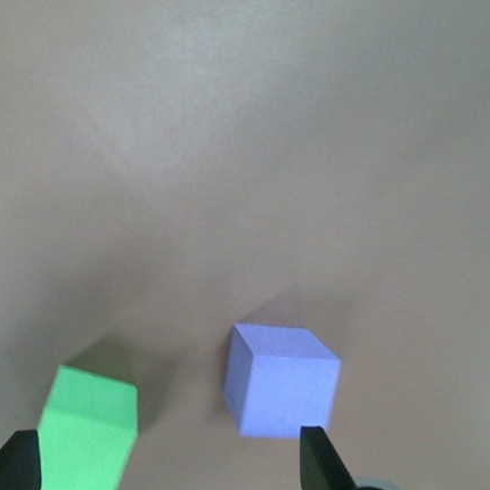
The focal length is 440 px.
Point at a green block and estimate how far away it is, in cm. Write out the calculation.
Location: (89, 439)
Opposite edges: (39, 425), (131, 452)
Size in pixels = √((131 − 39)² + (452 − 425)²) = 96 px
Real size ≈ 6.0 cm
Distance = focal length × real size ÷ size in pixels = 440 × 6.0 ÷ 96 = 27.5 cm
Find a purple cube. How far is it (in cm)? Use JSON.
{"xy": [283, 380], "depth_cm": 28.8}
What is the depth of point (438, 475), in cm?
40.2
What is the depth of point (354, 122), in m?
0.312
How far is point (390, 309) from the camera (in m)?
0.353
